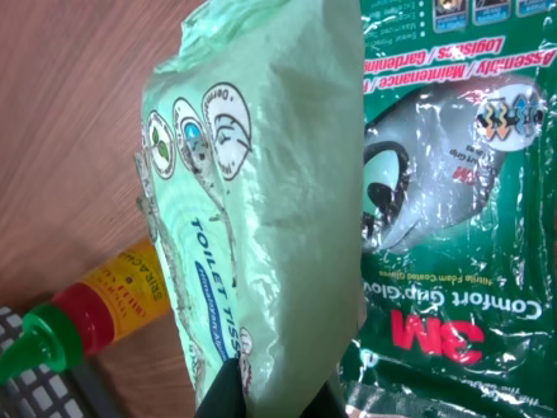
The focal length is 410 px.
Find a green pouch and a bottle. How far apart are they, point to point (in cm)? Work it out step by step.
Green pouch: at (448, 364), depth ≈ 26.6 cm
Bottle: at (116, 300), depth ≈ 25.7 cm
Difference across the image ≈ 21.7 cm
Depth difference = 26.6 - 25.7 = 0.9 cm
Straight-line distance = √(difference across the image² + depth difference²) = √(21.7² + 0.9²) = 21.7 cm
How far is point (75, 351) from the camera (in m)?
0.239
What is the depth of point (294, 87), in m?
0.069
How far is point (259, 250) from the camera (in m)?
0.069
